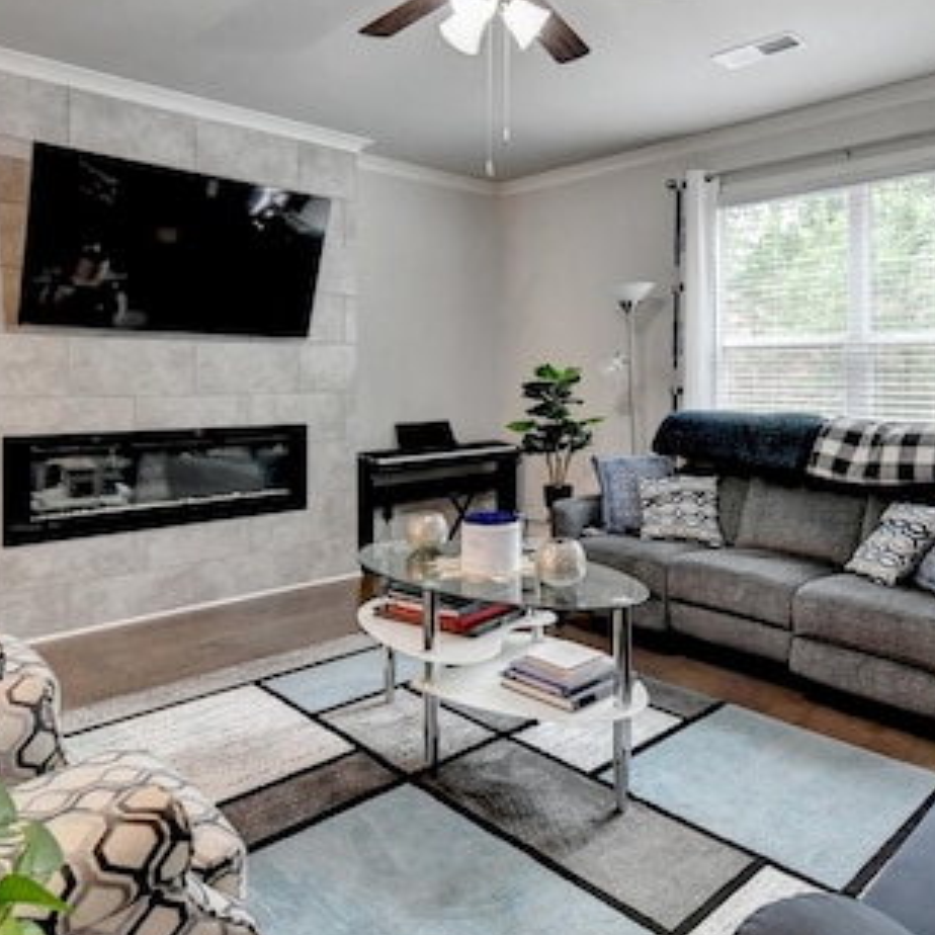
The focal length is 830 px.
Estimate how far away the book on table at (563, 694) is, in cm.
238.5
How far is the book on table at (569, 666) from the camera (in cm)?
243.8
